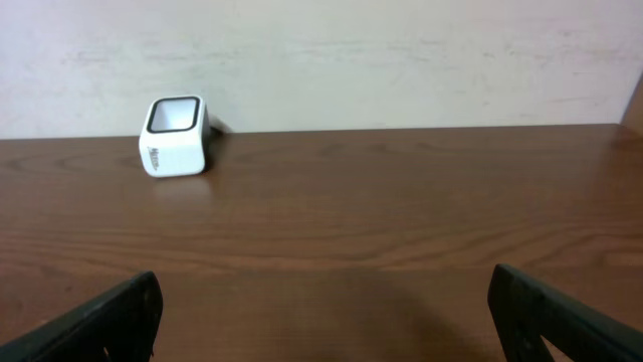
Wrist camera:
**Depth reading at point (x=415, y=251)?
1: 15.6 centimetres
2: 7.5 centimetres
3: 32.6 centimetres**
3

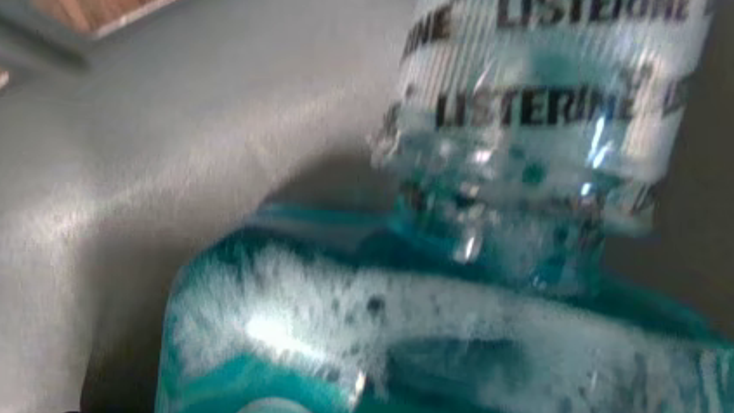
**Depth reading at point (x=16, y=172)?
1: 5.3 centimetres
2: 9.5 centimetres**
2

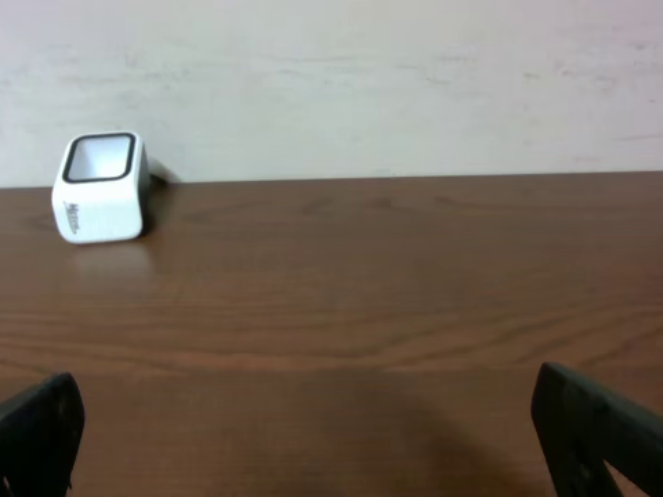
**Depth reading at point (x=596, y=160)?
1: 59.6 centimetres
2: 107.9 centimetres
3: 353.5 centimetres
4: 195.3 centimetres**
1

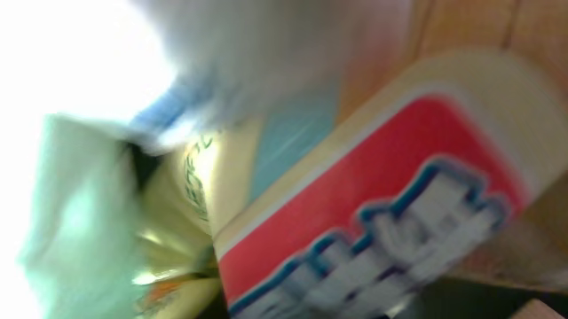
**Depth reading at point (x=363, y=267)?
1: 6.1 centimetres
2: 3.5 centimetres**
1

